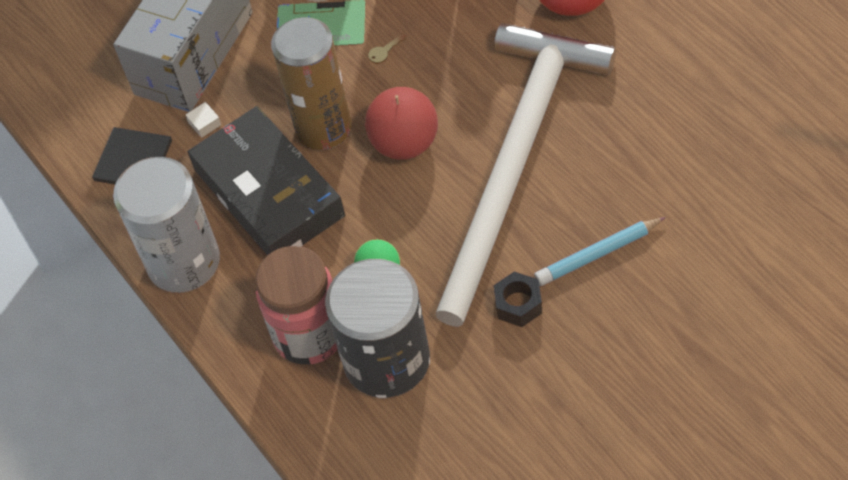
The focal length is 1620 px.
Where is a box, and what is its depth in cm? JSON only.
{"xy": [266, 182], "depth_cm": 144.2}
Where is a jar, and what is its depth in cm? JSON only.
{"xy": [296, 304], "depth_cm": 129.3}
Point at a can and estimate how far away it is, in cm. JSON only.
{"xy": [312, 83], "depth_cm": 140.5}
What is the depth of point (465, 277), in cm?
137.9
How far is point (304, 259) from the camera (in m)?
1.314
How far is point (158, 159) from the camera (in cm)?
135.5
